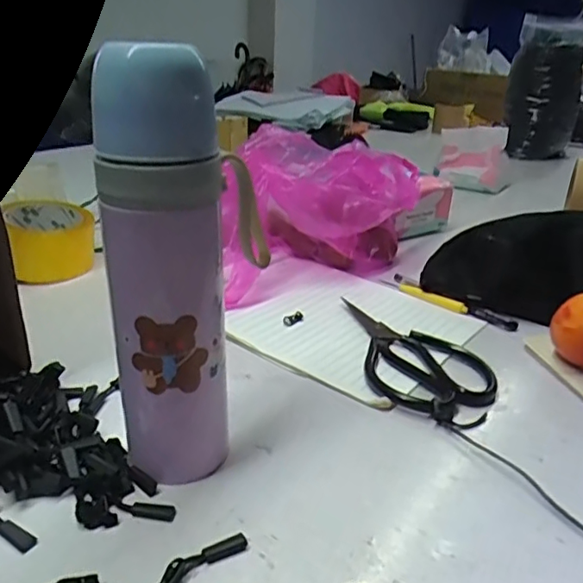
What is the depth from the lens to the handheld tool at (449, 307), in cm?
56.7
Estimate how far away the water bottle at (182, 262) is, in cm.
33.0
